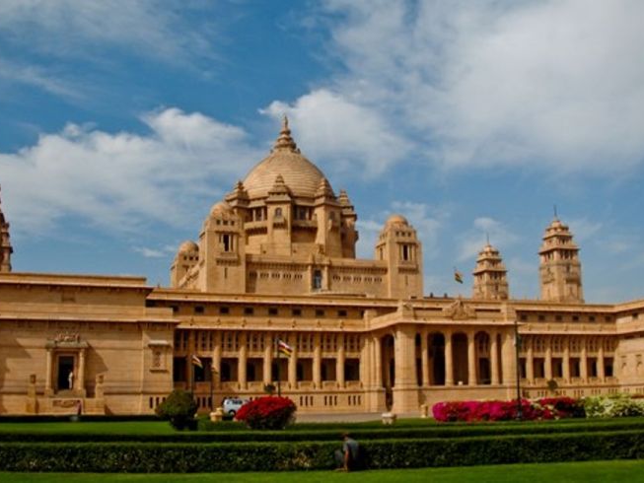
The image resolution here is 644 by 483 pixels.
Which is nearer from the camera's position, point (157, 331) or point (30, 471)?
point (30, 471)

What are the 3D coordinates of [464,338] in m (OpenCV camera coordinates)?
(12.01, 8.23, 72.80)

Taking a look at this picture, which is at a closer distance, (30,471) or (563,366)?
(30,471)

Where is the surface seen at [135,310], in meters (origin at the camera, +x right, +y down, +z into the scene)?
(-13.60, 5.08, 63.11)

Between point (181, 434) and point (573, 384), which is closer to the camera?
point (181, 434)

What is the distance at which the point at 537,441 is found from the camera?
2703 cm

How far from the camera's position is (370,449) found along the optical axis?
84.8ft

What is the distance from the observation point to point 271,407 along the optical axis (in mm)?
35151

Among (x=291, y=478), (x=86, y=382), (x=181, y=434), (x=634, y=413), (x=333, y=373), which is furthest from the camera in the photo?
(x=333, y=373)

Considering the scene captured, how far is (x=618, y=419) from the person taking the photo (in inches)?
1502

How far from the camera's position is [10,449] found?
2566 centimetres

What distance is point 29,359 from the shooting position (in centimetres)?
6025

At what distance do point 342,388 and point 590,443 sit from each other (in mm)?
42975

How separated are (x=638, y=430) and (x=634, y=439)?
95 cm

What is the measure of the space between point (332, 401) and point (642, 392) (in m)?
28.5

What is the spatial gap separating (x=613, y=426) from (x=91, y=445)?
1830 centimetres

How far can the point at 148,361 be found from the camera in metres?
61.9

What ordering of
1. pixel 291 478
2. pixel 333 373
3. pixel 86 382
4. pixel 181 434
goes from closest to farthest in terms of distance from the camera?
pixel 291 478 → pixel 181 434 → pixel 86 382 → pixel 333 373

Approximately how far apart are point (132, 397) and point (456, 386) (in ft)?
79.1

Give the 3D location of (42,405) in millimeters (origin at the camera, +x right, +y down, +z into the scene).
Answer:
(-18839, 11093, 58448)

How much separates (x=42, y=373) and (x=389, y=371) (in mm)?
27614

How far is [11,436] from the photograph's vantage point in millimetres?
27950

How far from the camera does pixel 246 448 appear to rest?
25.5m
